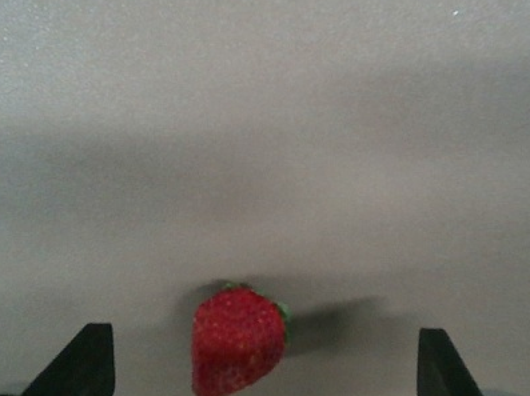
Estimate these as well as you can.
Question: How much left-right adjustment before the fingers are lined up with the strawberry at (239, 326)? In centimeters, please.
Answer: 0.9 cm left

